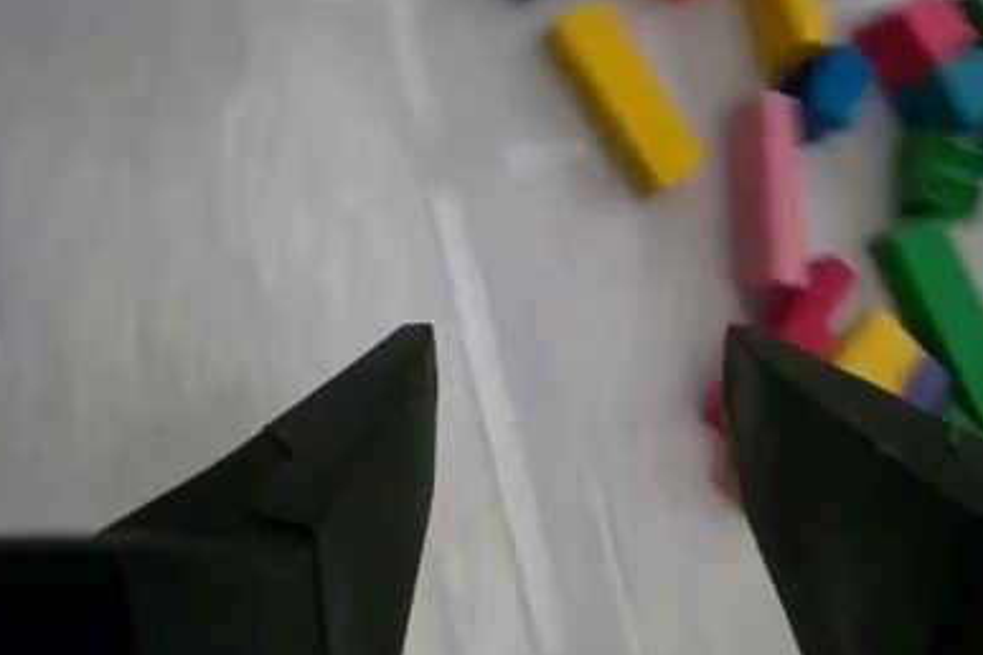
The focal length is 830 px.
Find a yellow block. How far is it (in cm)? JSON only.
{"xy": [623, 92], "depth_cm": 31.1}
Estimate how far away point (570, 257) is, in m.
0.306
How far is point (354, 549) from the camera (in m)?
0.069
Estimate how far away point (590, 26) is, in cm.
31.3
